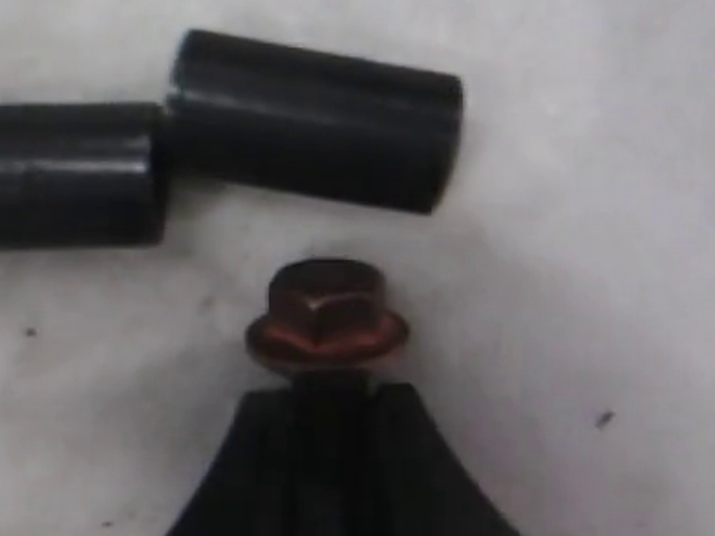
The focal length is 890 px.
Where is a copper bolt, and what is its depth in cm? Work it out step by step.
Position in the image: (328, 322)
Edge pixels: (257, 318), (394, 309)
Span in the image = sqrt((394 - 257)^2 + (318 - 309)^2) = 137 px
Real span: about 1.6 cm
Depth = focal length * real span / span in the image = 890 * 1.6 / 137 = 10.4 cm
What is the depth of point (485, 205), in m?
0.104
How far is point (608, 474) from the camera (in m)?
0.112
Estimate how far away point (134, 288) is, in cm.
10.4
